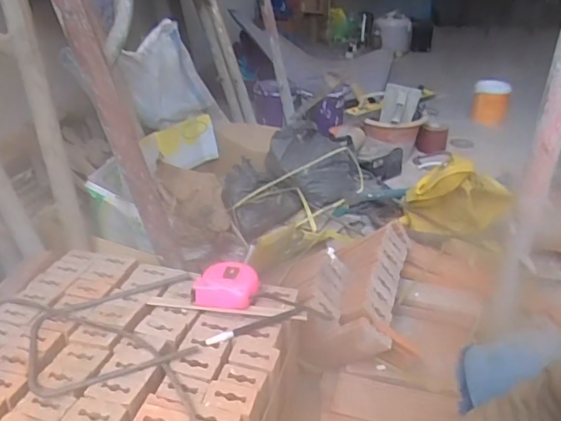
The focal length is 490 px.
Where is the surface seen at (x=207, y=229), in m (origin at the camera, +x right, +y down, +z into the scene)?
(-0.186, 0.048, 1.241)

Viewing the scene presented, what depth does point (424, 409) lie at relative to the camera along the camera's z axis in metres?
0.752

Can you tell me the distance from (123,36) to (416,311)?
0.700 m

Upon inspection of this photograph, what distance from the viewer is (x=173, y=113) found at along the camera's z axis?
1.430 metres

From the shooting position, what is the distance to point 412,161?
1783mm

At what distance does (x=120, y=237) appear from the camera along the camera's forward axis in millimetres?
1066

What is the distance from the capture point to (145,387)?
2.006ft

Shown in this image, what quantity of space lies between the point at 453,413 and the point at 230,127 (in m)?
1.062

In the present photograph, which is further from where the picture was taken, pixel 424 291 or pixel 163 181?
pixel 163 181

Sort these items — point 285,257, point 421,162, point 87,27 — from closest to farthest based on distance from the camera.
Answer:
1. point 87,27
2. point 285,257
3. point 421,162

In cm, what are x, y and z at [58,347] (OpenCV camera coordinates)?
(-30.4, 18.6, 66.5)

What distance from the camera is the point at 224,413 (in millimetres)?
574

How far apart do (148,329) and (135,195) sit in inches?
8.45

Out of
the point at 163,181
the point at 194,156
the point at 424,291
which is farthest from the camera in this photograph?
the point at 194,156

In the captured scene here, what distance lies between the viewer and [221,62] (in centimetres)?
191.8

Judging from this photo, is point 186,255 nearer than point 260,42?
Yes

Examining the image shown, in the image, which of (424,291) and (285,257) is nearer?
(424,291)

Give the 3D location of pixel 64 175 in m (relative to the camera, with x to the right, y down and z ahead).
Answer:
(-0.442, -0.071, 0.997)

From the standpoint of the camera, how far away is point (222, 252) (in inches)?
49.03

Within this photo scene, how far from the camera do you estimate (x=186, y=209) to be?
4.283 ft

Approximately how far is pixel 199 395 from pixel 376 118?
1335mm

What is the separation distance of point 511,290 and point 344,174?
563 millimetres

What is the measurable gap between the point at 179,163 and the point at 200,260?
1.211ft
